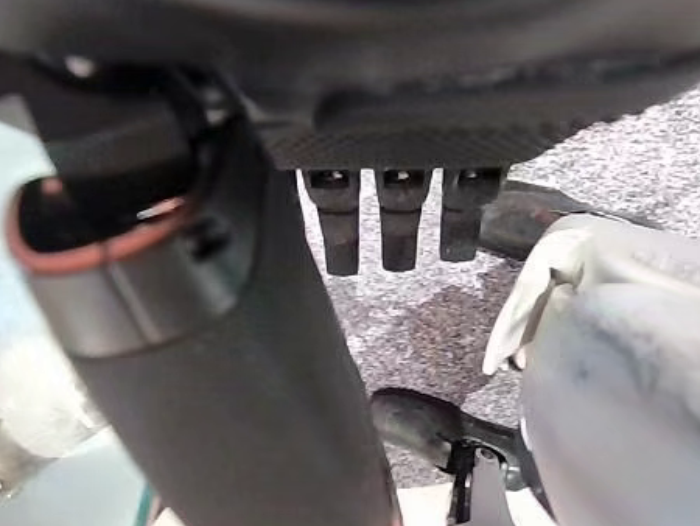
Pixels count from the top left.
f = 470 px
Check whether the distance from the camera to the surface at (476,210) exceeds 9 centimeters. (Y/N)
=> Y
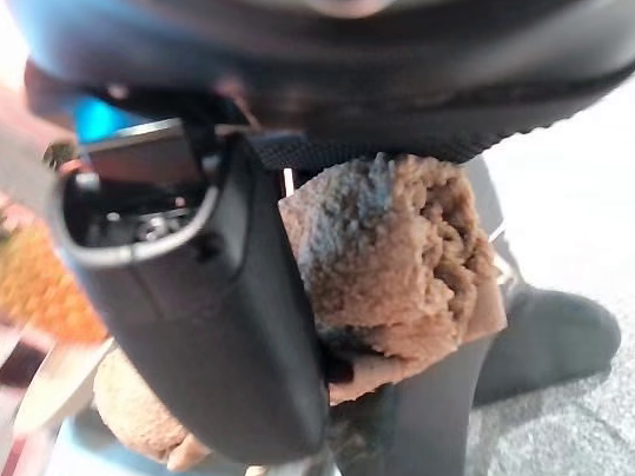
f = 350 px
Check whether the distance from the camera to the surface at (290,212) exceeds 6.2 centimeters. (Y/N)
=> Y
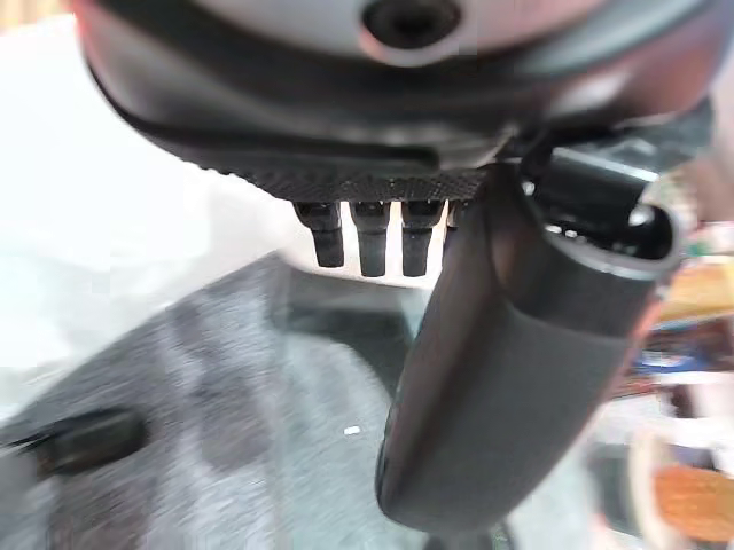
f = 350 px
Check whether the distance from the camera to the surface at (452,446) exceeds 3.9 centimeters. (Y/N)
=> Y
